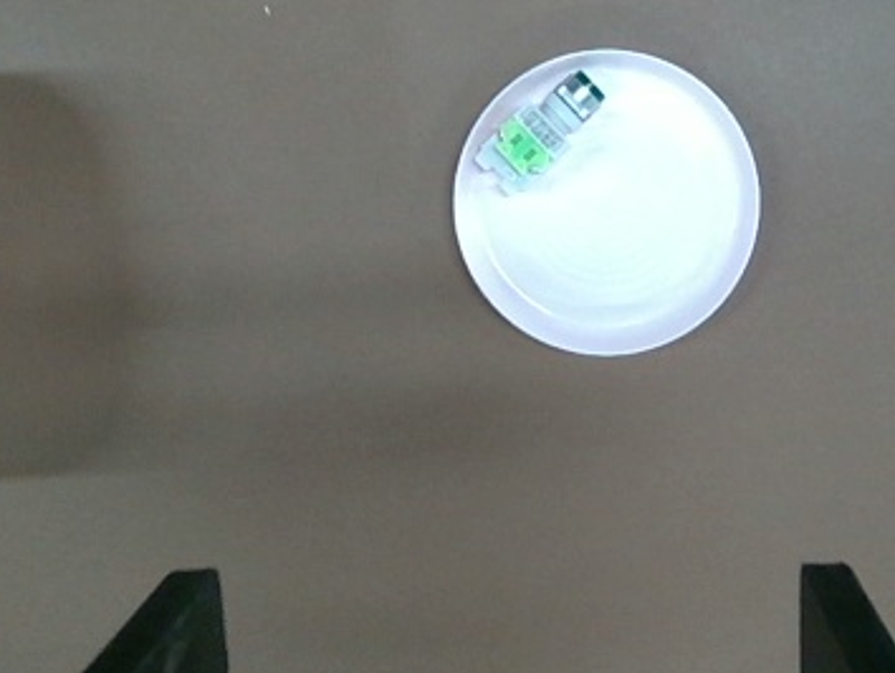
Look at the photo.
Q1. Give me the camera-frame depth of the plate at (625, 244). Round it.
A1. 61 cm.

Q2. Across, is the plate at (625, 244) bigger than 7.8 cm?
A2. Yes.

